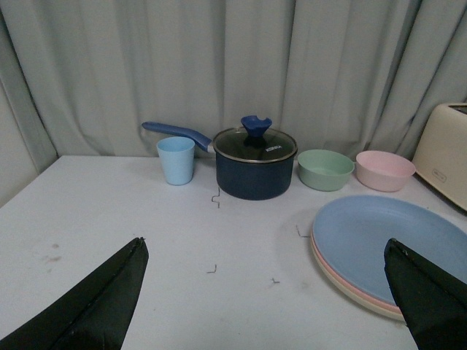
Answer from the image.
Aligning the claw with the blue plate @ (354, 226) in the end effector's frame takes 19.4 centimetres right and 24.2 centimetres down.
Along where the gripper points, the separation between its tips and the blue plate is 30.4 centimetres.
